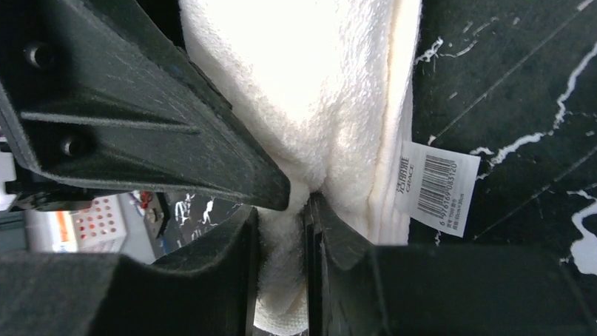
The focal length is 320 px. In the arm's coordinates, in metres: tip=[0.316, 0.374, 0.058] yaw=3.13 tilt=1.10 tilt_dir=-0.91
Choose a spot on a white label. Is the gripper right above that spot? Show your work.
White label: pixel (436, 171)
Spot straight below the gripper: (342, 188)
Gap right in the picture ≈ 0.053 m
Gap up in the picture ≈ 0.015 m
Picture right, in the arm's axes = (cos(yaw), sin(yaw)) = (cos(3.13), sin(3.13)) = (-1.000, 0.012)
Picture up, in the arm's axes = (-sin(yaw), cos(yaw)) = (-0.012, -1.000)
Move = gap right · picture right + gap up · picture up = 0.053 · (-1.000, 0.012) + 0.015 · (-0.012, -1.000) = (-0.053, -0.014) m
Target = tip + move = (0.316, 0.374) + (-0.053, -0.014) = (0.263, 0.360) m
Length of the move = √((-0.053)² + (-0.014)²) = 0.055 m
Lined up (within 0.02 m)? 0.055 ≥ 0.02, so no
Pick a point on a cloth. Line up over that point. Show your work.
Cloth: pixel (301, 46)
Spot straight below the gripper: (342, 188)
Gap right in the picture ≈ 0.036 m, after correcting for the viewing angle (in raw pixels, the point is left of the landing spot)
Gap up in the picture ≈ 0.059 m
Picture right, in the arm's axes = (cos(yaw), sin(yaw)) = (cos(3.13), sin(3.13)) = (-1.000, 0.012)
Picture up, in the arm's axes = (-sin(yaw), cos(yaw)) = (-0.012, -1.000)
Move = gap right · picture right + gap up · picture up = 0.036 · (-1.000, 0.012) + 0.059 · (-0.012, -1.000) = (-0.037, -0.059) m
Target = tip + move = (0.316, 0.374) + (-0.037, -0.059) = (0.279, 0.315) m
Length of the move = √((-0.037)² + (-0.059)²) = 0.070 m
Lined up already (within 0.02 m)? 0.070 ≥ 0.02, so no
